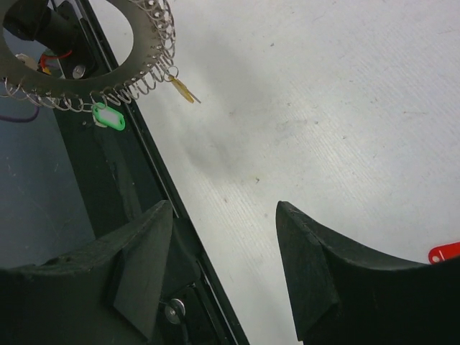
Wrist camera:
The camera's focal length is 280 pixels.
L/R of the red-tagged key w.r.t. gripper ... right
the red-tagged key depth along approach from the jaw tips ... 35 mm
